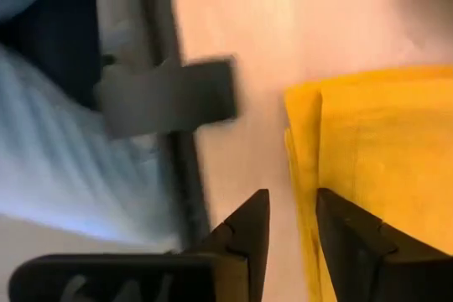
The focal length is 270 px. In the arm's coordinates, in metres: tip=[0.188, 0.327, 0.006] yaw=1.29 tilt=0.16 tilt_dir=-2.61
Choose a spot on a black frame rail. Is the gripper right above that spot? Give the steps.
Black frame rail: at (177, 126)
Spot straight below the gripper: (292, 192)
Gap right in the picture: about -0.050 m
Gap up in the picture: about 0.027 m
Picture right, in the arm's axes = (cos(yaw), sin(yaw)) = (cos(1.29), sin(1.29)) = (0.277, 0.961)
Picture up, in the arm's axes = (-sin(yaw), cos(yaw)) = (-0.961, 0.277)
Move = gap right * picture right + gap up * picture up = -0.050 * (0.277, 0.961) + 0.027 * (-0.961, 0.277) = (-0.040, -0.041) m
Goal = tip + move = (0.188, 0.327) + (-0.040, -0.041) = (0.148, 0.286) m
Length of the move = sqrt((-0.040)^2 + (-0.041)^2) = 0.057 m
Lined up (within 0.02 m)? 0.057 >= 0.02, so no
